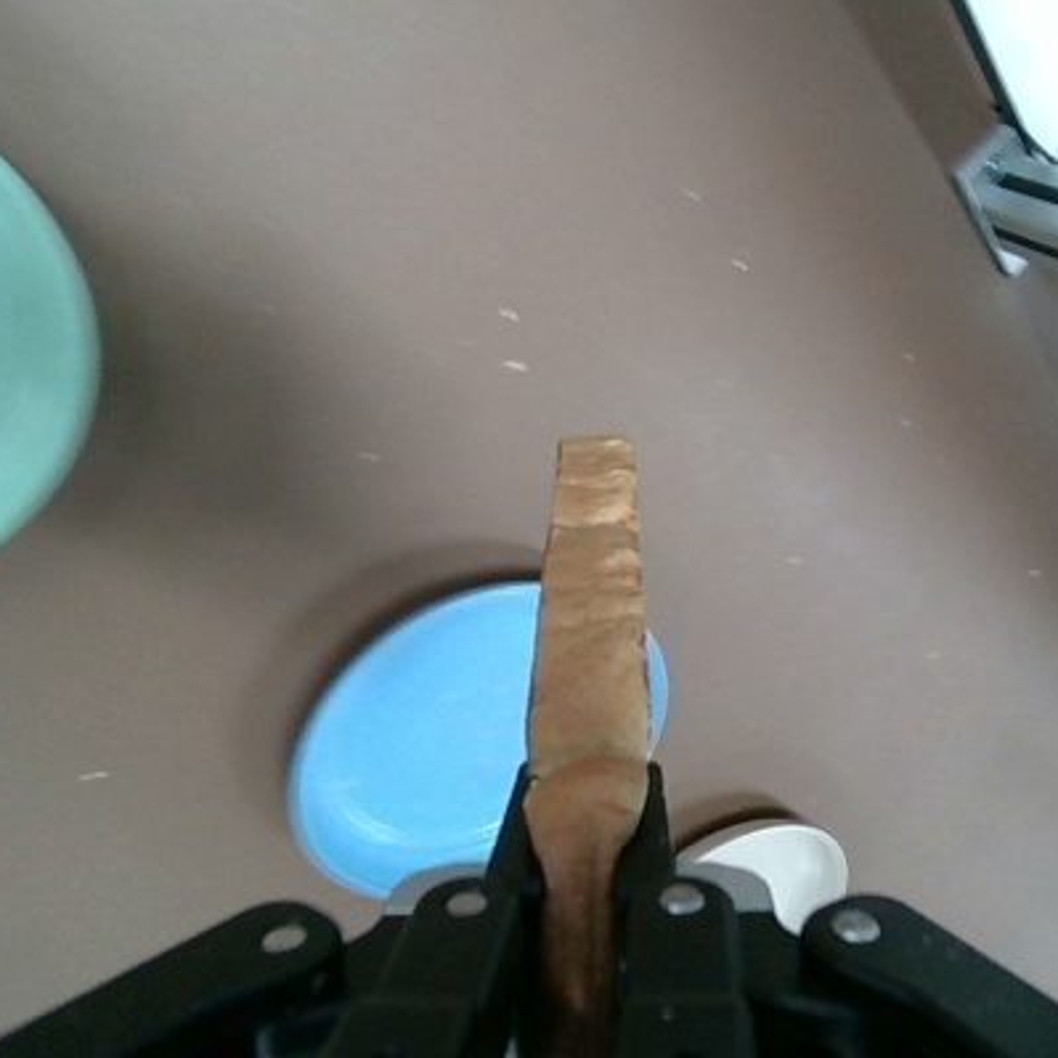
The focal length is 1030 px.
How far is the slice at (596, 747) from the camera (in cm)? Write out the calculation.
Real size ≈ 1.7 cm
Endpoints: (530, 743), (649, 751)
Apparent size = √((649 - 530)² + (751 - 743)²) = 119 px
Distance = focal length × real size / apparent size = 1030 × 1.7 / 119 = 14.7 cm
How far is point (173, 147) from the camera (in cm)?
37.2
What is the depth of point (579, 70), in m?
0.43
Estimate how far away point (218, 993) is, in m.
0.10
